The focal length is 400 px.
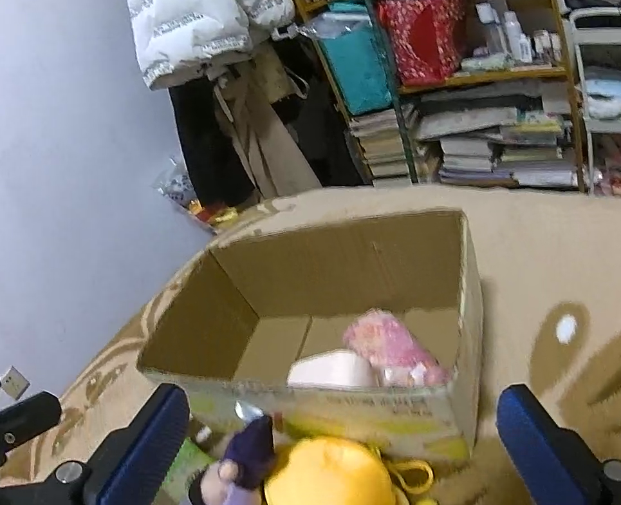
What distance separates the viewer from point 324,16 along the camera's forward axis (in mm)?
971

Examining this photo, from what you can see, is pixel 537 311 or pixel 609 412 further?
pixel 537 311

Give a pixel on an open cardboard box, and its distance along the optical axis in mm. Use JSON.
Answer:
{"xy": [333, 410], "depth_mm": 221}

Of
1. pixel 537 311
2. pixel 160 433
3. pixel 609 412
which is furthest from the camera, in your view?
pixel 537 311

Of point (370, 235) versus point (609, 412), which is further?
point (370, 235)

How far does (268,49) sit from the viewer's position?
44.43 inches

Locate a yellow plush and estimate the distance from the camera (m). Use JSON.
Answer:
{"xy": [333, 494], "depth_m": 0.215}

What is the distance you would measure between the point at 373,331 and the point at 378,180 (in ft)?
3.24

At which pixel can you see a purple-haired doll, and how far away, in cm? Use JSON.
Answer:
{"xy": [230, 500], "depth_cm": 20.4}

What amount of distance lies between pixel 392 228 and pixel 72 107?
4.117 ft

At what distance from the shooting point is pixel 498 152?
104.1 centimetres

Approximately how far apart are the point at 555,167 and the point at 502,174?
15.8cm

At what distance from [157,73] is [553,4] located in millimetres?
959

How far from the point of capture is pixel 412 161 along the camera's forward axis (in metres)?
1.03

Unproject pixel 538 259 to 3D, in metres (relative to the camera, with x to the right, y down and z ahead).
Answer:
(0.224, 0.005, 0.346)

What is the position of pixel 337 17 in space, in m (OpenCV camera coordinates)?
(0.061, -0.643, 0.951)

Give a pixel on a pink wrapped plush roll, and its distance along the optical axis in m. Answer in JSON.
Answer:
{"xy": [390, 343], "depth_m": 0.308}

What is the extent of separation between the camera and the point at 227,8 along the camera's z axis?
0.84m

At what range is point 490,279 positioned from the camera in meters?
0.35

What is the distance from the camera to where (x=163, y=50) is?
845 millimetres

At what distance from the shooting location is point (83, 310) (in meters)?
1.18
